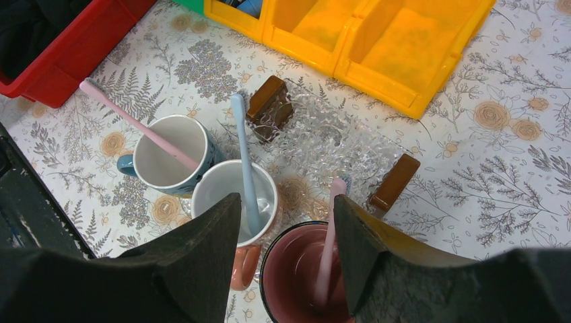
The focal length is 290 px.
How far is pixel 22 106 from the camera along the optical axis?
1.656 feet

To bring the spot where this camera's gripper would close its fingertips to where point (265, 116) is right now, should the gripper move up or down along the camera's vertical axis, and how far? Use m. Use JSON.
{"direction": "up", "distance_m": 0.074}

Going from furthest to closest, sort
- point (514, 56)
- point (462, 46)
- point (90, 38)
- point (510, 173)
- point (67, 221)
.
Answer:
point (90, 38) > point (67, 221) > point (514, 56) > point (510, 173) > point (462, 46)

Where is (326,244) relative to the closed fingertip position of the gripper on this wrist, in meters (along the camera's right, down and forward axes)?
(0.032, 0.046, 0.086)

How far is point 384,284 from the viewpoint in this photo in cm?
7.0

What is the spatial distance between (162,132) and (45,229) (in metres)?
0.27

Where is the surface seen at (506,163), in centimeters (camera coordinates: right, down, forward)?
(25.6, -0.1, 33.7)

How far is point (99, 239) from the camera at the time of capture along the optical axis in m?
0.40

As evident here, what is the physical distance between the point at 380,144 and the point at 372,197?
0.381 ft

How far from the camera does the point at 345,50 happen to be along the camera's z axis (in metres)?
0.36

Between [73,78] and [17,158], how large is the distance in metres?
0.16

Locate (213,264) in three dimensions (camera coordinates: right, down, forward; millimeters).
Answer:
(-25, 33, 98)

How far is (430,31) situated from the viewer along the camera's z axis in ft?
1.35

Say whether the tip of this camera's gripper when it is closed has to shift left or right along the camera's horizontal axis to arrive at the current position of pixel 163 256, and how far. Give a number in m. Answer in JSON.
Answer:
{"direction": "left", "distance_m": 0.030}

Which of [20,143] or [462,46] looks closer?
[462,46]

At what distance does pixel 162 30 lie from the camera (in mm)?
507

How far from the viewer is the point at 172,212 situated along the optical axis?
391mm

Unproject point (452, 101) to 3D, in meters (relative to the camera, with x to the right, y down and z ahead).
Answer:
(0.212, -0.082, 0.374)

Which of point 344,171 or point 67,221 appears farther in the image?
point 67,221

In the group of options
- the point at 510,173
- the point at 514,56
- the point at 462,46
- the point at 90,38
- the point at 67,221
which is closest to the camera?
the point at 462,46

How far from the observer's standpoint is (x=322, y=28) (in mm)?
445

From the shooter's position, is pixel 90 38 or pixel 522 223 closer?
pixel 522 223

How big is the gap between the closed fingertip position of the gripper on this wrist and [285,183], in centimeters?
22.7

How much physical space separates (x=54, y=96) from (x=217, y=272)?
530 millimetres

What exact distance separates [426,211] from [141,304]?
1.110 ft

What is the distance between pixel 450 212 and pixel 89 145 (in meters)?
0.52

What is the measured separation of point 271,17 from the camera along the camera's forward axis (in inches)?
15.64
